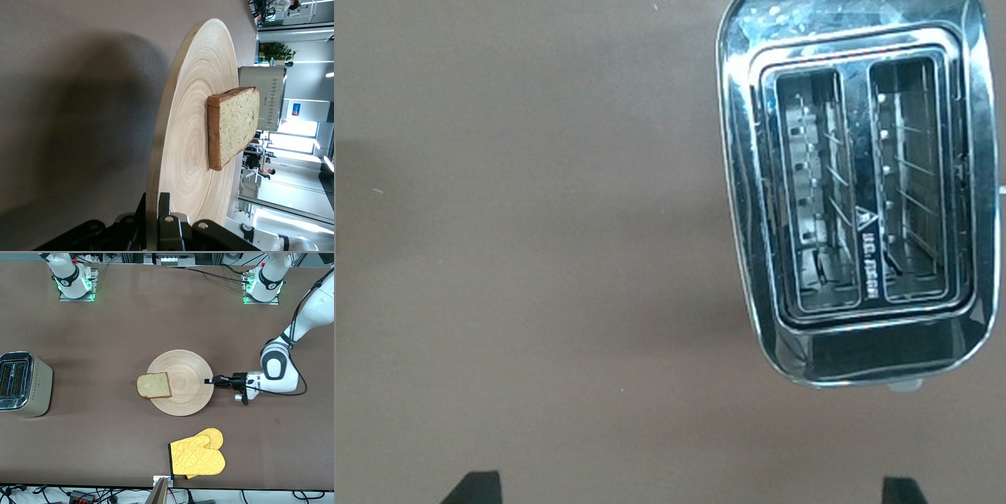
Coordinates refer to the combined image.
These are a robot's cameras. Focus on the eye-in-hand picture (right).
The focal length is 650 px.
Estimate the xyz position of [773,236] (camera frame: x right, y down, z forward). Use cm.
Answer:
(6.1, -0.9, 37.7)

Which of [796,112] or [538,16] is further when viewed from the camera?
[538,16]

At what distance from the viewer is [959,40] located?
1.099ft

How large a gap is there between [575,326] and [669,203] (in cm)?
14.7

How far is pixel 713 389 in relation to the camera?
0.604 metres

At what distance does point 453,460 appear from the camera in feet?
2.156

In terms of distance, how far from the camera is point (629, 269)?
58.7 cm

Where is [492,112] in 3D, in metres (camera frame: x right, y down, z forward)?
(-0.152, -0.119, 0.571)

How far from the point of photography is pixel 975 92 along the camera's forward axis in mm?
342

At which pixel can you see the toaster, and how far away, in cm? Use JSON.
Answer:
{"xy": [862, 170], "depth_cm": 36.2}

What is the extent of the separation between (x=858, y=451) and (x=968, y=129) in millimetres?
362

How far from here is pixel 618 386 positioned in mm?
616

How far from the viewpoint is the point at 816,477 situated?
61.1 cm

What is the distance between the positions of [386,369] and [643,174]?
1.030ft

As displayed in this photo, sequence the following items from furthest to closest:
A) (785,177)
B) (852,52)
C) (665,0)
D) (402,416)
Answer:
1. (402,416)
2. (665,0)
3. (785,177)
4. (852,52)

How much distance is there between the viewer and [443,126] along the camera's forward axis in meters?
0.580

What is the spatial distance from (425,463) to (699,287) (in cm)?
33.1

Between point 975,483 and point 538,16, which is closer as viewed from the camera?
point 538,16
